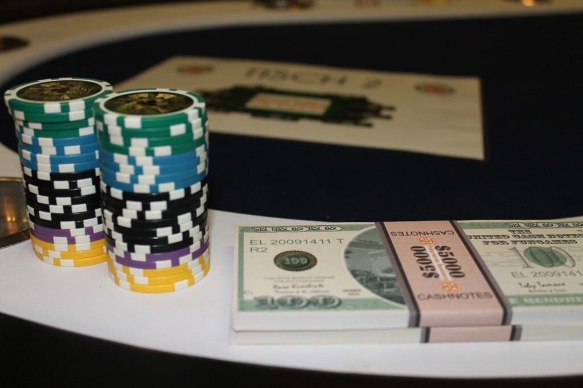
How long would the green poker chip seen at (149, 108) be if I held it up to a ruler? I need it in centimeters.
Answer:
4.2 centimeters.
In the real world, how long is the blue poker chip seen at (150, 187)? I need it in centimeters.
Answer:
3.9 centimeters.
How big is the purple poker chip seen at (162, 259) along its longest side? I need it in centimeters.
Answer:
3.7 centimeters.
